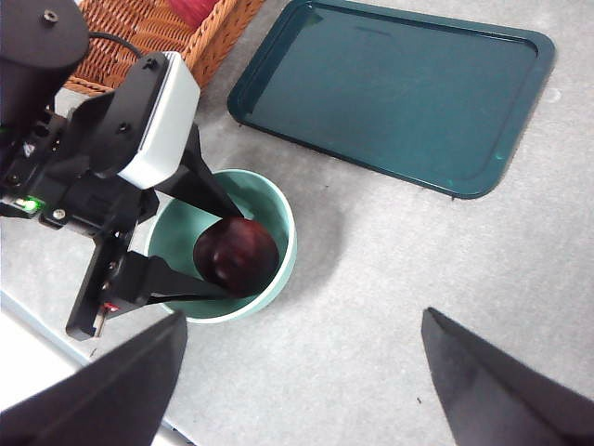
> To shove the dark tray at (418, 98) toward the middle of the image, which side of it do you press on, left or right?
right
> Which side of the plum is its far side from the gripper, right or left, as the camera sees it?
left
